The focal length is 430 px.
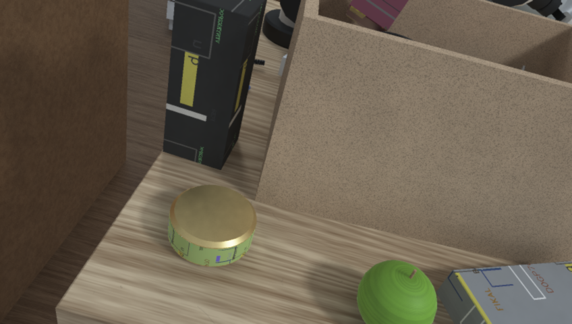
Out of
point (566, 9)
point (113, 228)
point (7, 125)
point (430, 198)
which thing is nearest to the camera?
point (113, 228)

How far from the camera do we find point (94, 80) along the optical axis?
1082 millimetres

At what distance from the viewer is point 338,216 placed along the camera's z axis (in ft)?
1.651

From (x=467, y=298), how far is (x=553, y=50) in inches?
16.05

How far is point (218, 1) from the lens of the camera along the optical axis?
1.391 ft

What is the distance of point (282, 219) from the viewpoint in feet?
1.598

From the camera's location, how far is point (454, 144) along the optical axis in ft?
1.417

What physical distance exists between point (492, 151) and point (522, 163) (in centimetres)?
3.5

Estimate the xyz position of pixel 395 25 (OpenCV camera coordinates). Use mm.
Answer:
(155, -193, 613)

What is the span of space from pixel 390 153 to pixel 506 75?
0.127m

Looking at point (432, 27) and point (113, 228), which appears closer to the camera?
point (113, 228)

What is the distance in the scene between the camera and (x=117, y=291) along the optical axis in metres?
0.372

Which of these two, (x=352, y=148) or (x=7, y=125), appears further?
(x=7, y=125)

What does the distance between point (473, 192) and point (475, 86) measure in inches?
5.02

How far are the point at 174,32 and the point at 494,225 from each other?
40.7cm

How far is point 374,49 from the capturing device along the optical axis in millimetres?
381

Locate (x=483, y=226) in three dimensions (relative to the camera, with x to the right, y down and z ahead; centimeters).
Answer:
(22.5, 7.3, 49.4)

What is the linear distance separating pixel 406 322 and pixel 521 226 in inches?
8.56

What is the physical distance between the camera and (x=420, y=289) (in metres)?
0.370

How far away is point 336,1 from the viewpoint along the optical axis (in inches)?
23.60

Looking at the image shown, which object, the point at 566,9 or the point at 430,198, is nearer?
the point at 430,198

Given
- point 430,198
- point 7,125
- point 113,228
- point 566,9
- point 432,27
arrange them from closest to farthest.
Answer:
point 113,228 → point 430,198 → point 432,27 → point 7,125 → point 566,9

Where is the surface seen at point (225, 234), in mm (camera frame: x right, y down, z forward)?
(-56, 68, 404)
